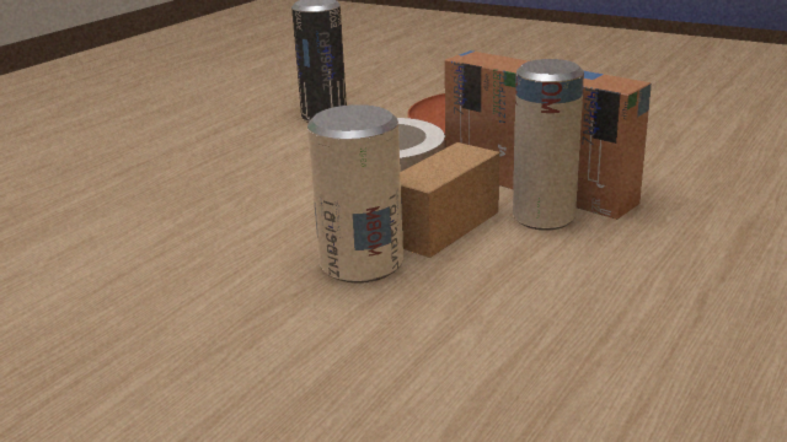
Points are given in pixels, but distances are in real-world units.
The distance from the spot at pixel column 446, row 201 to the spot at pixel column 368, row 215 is 84 mm.
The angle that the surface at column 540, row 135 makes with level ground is 90 degrees.
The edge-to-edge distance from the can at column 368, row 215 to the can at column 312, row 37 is 299 mm.
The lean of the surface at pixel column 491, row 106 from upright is 0 degrees.
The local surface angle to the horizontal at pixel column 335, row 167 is 90 degrees.
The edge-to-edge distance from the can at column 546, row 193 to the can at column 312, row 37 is 299 mm.
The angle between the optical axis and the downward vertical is 64 degrees.
